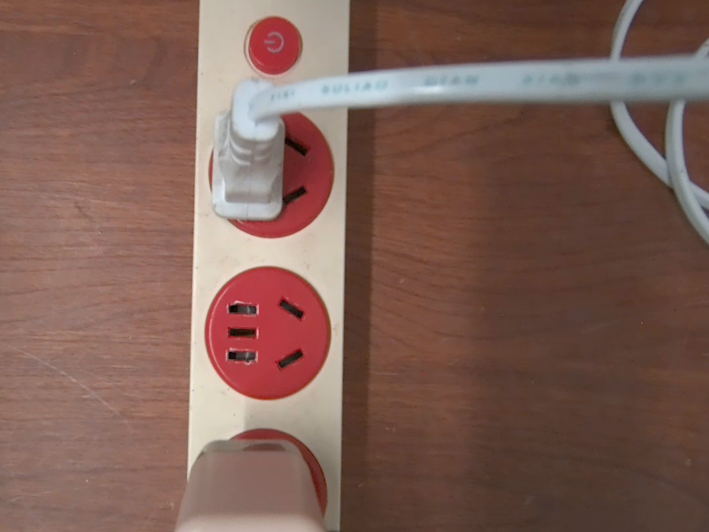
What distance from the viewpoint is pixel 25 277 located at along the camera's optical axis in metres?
0.138

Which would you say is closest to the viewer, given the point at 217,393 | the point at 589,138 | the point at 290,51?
the point at 217,393

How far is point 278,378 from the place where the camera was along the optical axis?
12.8cm

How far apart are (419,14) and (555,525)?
17.8 cm

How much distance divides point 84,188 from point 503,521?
0.616ft

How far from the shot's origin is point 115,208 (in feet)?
0.482

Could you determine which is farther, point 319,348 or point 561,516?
point 561,516

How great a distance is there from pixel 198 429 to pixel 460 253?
4.27 inches

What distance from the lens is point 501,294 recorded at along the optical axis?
176 millimetres

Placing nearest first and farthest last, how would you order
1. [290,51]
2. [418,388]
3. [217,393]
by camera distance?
[217,393]
[290,51]
[418,388]

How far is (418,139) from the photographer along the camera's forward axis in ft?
0.569

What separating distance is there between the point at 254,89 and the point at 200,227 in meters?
0.052

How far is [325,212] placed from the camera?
0.452 ft

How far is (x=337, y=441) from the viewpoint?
13.0 cm

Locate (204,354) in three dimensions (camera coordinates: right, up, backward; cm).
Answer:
(-4.5, -2.4, -12.4)

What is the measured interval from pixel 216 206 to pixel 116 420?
0.267 feet

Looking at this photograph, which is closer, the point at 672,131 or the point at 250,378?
the point at 250,378

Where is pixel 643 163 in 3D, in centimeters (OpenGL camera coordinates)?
(9.9, 3.2, -19.1)

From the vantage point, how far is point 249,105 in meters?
0.090

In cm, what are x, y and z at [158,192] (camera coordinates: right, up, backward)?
(-7.1, 2.5, -15.1)

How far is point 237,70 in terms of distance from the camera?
140mm

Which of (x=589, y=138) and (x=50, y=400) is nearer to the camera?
(x=50, y=400)

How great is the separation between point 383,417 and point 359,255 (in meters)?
0.055
